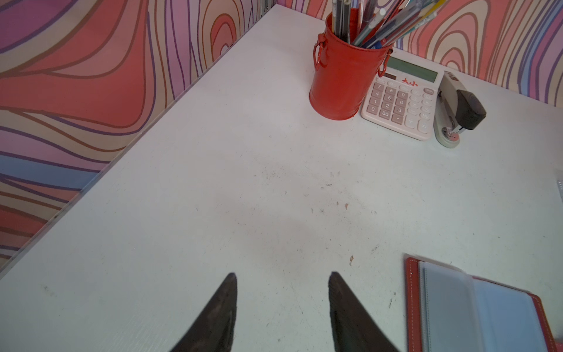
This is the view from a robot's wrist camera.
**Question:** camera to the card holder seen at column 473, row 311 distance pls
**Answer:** Roughly 8.5 inches

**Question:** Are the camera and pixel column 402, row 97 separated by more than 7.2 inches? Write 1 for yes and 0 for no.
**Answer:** 1

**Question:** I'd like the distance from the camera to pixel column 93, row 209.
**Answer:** Roughly 9.4 inches

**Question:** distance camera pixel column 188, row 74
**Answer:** Roughly 15.7 inches

